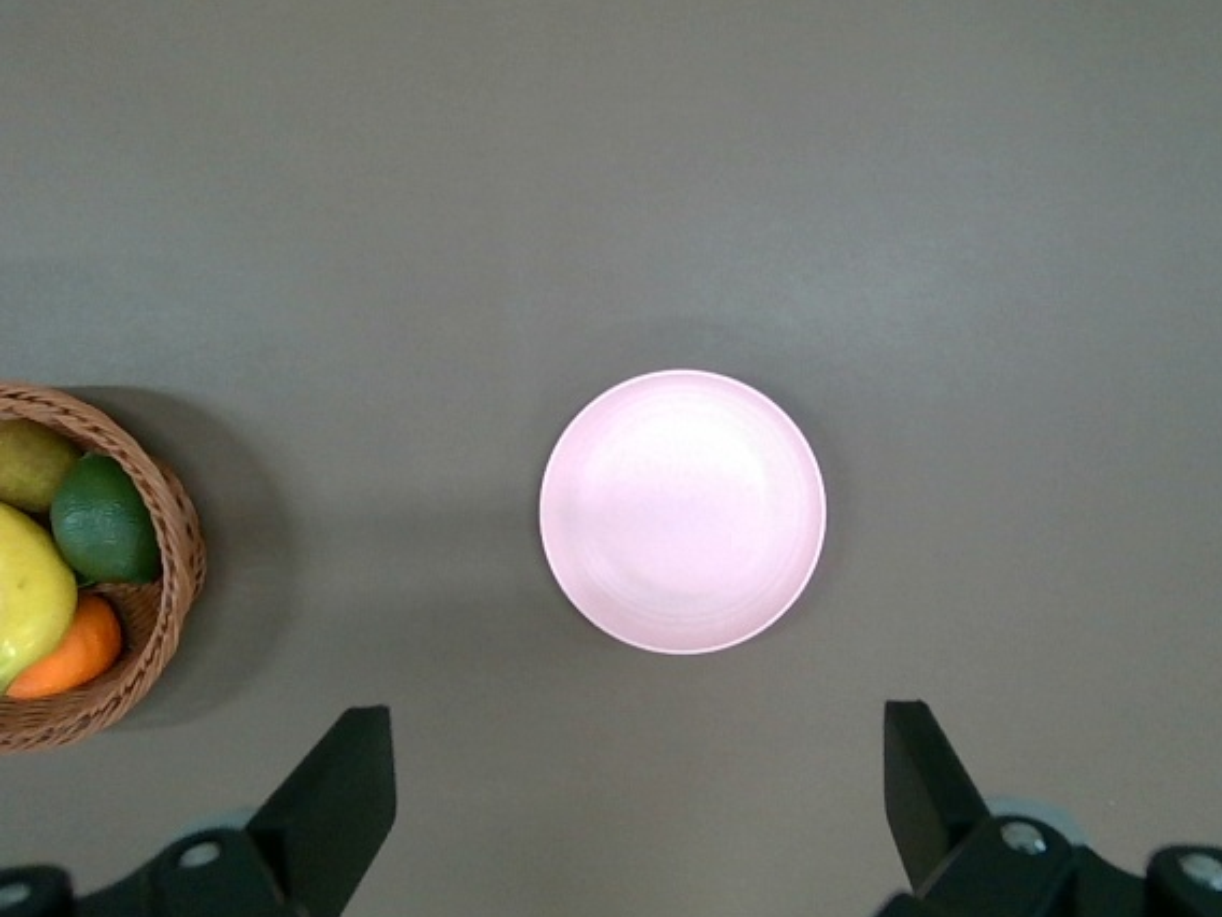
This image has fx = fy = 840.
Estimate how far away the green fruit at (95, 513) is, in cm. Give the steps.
Actual span ≈ 8.1 cm
Opposite edges: (73, 469), (129, 581)
Span in pixels = √((129 − 73)² + (581 − 469)²) = 125 px
Distance from the camera = focal length × actual span / span in pixels = 840 × 8.1 / 125 = 54.4 cm
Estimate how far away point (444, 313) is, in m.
0.59
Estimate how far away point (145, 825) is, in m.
0.61
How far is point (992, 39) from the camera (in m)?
0.58
